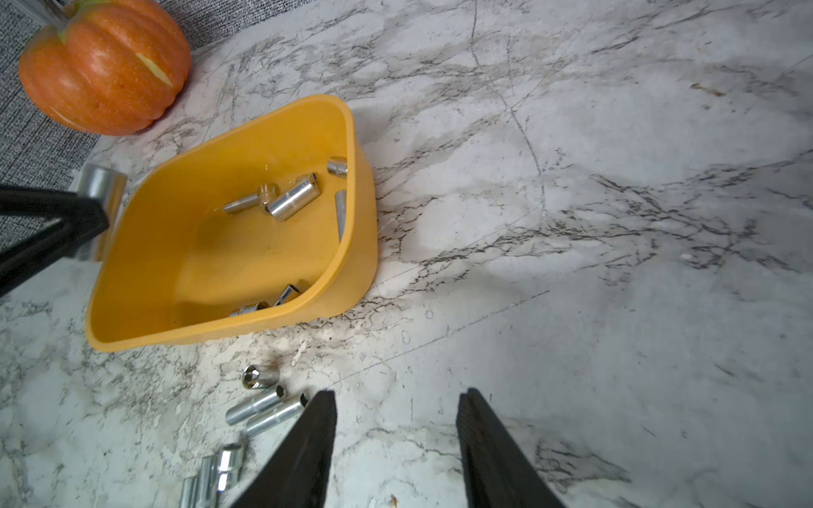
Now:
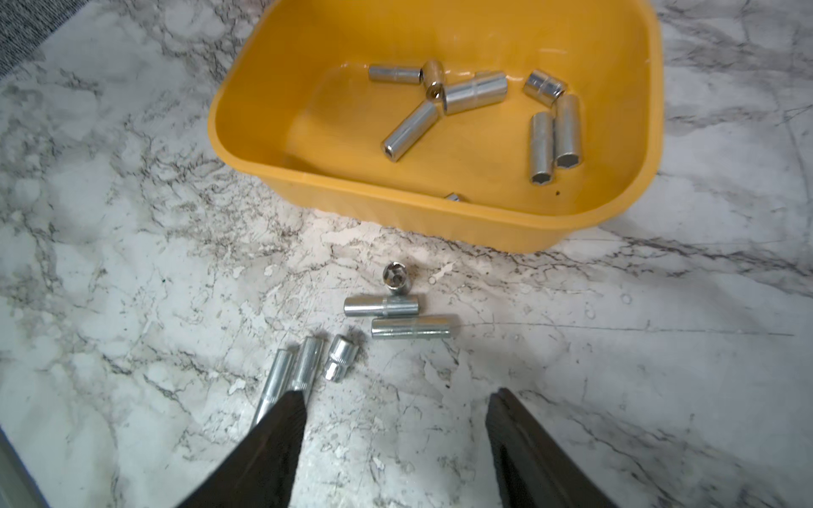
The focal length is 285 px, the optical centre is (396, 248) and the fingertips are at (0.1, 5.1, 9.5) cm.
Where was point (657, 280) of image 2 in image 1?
[448, 287]
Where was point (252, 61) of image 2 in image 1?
[119, 254]
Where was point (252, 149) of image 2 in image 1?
[139, 322]
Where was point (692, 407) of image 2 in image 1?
[489, 388]
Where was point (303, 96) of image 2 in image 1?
[183, 250]
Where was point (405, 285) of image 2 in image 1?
[268, 379]
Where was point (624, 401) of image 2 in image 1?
[441, 405]
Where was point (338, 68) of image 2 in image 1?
[204, 215]
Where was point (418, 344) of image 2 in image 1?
[289, 424]
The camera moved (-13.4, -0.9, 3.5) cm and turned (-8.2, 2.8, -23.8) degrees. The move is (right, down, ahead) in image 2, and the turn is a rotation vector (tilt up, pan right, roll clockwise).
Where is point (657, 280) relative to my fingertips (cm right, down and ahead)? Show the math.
Match in image 1: (448, 287)
Lens distortion: small
Corrected for the turn = (448, 287) rotated by (8.2, -2.8, 23.8) degrees = (422, 261)
Disparity in x = 422 − 657 = -235 px
Pixels from centre = 422 − 396 = 26 px
Depth = (focal length × move right − pixels from centre × move ahead) / disparity = (285 × (-13.4) − 26 × 3.5) / (-235) = (-3819 − 91) / (-235) = -3910 / (-235) = 16.6 cm
Right of the camera = (x − centre x) × depth / focal length = (657 − 396) × 16.6 / 285 = 15.2 cm
Down from the camera = (y − centre y) × depth / focal length = (280 − 248) × 16.6 / 285 = 1.9 cm
Offset = (right, down, depth) − fingertips = (15.2, 1.9, 16.6) − (0.1, 5.1, 9.5) = (15.1, -3.2, 7.1) cm
Between the fingers? no
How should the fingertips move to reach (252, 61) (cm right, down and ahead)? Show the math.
Match in image 1: (119, 254)
Lens distortion: small
Corrected for the turn = (119, 254) rotated by (8.2, -2.8, 23.8) degrees = (112, 87)
Disparity in x = 112 − 252 = -140 px
Pixels from centre = 112 − 396 = -284 px
Depth = (focal length × move right − pixels from centre × move ahead) / disparity = (285 × (-13.4) − (-284) × 3.5) / (-140) = (-3819 − (-994)) / (-140) = -2825 / (-140) = 20.2 cm
Right of the camera ≈ -10.3 cm
Down from the camera ≈ -12.4 cm
Offset = (right, down, depth) − fingertips = (-10.3, -12.4, 20.2) − (0.1, 5.1, 9.5) = (-10.4, -17.5, 10.7) cm
Between the fingers? no
